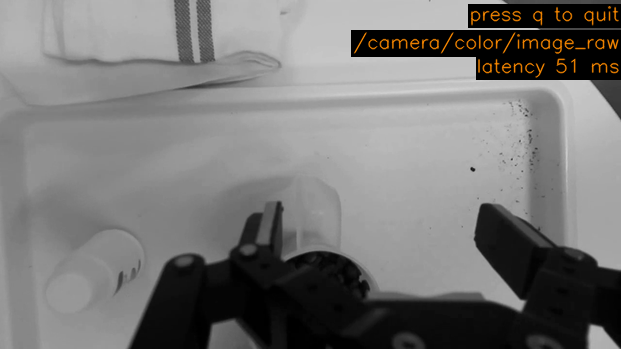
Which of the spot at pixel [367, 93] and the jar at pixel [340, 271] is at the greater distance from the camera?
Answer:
spot at pixel [367, 93]
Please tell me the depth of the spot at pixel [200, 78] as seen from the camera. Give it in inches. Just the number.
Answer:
10.2
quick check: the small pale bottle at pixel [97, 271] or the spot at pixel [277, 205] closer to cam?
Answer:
spot at pixel [277, 205]
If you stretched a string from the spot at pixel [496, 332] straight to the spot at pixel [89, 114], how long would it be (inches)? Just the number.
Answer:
11.7
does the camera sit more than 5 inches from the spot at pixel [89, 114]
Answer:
Yes.
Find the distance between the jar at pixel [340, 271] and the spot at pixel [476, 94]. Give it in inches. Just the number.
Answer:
7.6
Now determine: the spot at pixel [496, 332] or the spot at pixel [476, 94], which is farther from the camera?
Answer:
spot at pixel [476, 94]
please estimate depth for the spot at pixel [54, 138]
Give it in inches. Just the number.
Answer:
10.8
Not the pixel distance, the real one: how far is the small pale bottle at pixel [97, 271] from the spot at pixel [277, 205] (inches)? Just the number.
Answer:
5.7
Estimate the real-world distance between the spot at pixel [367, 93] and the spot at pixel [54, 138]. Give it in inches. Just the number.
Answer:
9.7
